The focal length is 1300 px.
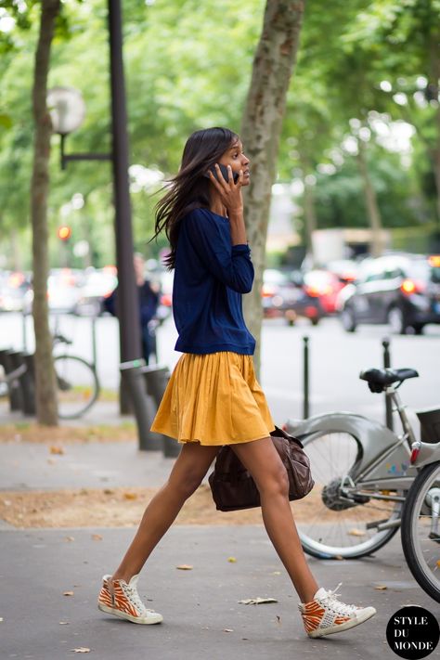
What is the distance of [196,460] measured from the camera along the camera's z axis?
500 cm

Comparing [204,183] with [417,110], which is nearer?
[204,183]

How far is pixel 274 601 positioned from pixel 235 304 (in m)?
1.40

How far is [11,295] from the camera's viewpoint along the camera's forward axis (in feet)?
194

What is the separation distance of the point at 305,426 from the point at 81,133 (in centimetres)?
2963

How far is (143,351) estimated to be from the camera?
15.9 meters

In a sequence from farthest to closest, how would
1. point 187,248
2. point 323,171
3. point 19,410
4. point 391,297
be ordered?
point 323,171, point 391,297, point 19,410, point 187,248

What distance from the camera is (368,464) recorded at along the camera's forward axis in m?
6.26

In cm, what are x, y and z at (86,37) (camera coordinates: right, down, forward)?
(-348, -765, 3388)

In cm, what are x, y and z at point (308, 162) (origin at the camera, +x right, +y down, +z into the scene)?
(343, -646, 5006)

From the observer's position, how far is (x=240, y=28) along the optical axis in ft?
96.4

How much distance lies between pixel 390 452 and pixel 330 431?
34 cm

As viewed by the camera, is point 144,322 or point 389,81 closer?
point 144,322

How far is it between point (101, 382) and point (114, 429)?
287 inches

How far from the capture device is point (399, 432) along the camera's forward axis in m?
11.0

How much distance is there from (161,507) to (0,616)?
0.84m

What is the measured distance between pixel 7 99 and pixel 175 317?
2680 centimetres

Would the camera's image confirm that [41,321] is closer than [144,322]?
Yes

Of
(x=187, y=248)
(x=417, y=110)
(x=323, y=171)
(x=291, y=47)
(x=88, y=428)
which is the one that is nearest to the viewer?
(x=187, y=248)

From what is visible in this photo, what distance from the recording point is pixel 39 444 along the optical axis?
1152 centimetres

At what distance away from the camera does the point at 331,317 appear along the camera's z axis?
41938 millimetres

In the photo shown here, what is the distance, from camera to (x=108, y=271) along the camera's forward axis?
188ft

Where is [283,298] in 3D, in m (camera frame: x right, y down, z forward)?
(1.80, -0.89, 36.59)
